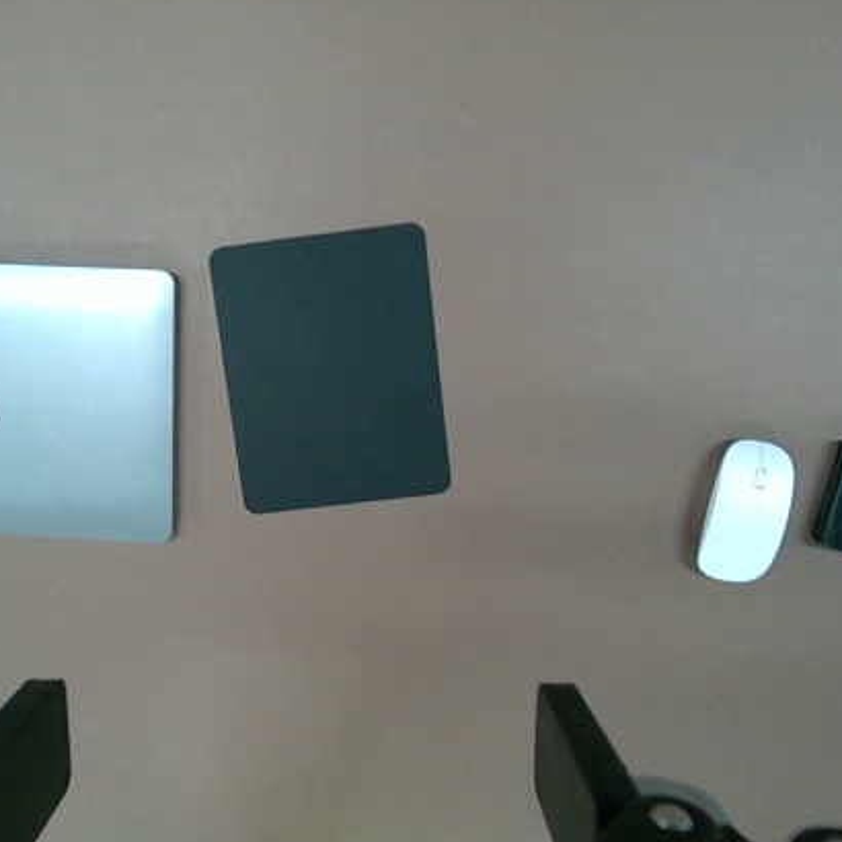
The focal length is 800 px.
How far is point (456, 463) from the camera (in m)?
0.61
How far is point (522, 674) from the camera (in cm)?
63.8
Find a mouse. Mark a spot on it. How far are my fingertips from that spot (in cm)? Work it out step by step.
Where the fingertips would meet: at (301, 724), depth ~ 16.4 cm
Mouse: at (748, 508), depth ~ 59.8 cm
Ahead = object depth - fingertip depth = 59.8 - 16.4 = 43.4 cm
Right of the fingertips ~ 31.0 cm
Down from the fingertips ~ 0.2 cm
Total distance = sqrt(ahead**2 + right**2 + down**2) = sqrt(43.4**2 + 31.0**2 + 0.2**2) = 53.3 cm
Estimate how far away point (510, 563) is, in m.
0.62
